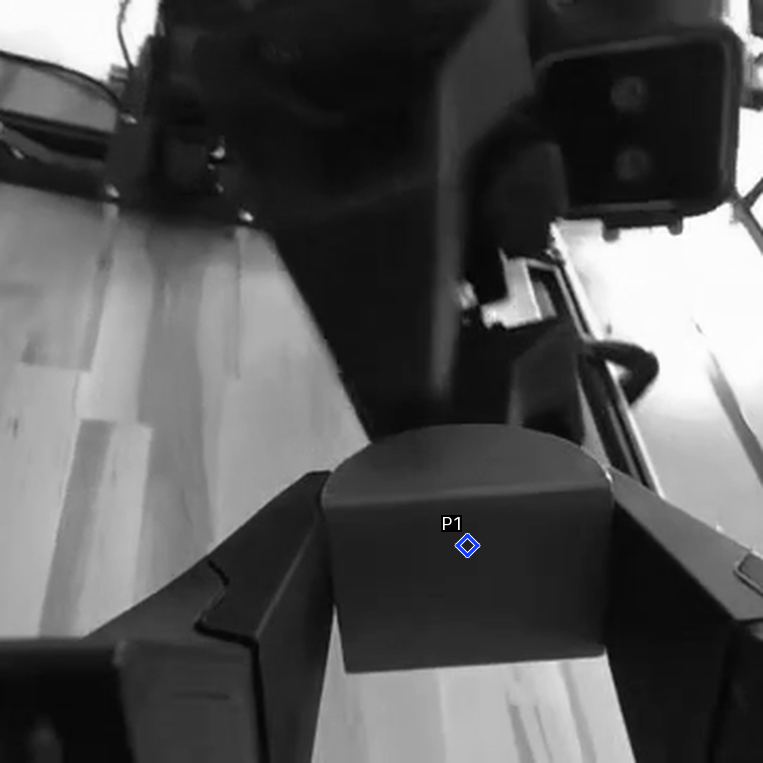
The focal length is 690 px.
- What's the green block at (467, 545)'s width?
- about 0.037 m
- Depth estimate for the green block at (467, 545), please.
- about 0.088 m
